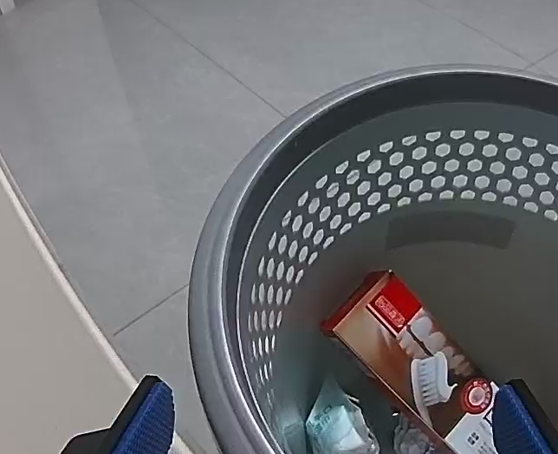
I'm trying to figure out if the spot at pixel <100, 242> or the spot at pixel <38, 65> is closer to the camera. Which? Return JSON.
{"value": "spot at pixel <100, 242>"}

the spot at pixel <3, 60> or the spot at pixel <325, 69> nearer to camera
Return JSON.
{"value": "spot at pixel <325, 69>"}

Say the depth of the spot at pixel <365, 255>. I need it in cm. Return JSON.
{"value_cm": 32.6}

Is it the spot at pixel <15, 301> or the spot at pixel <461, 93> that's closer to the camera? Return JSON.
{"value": "spot at pixel <15, 301>"}

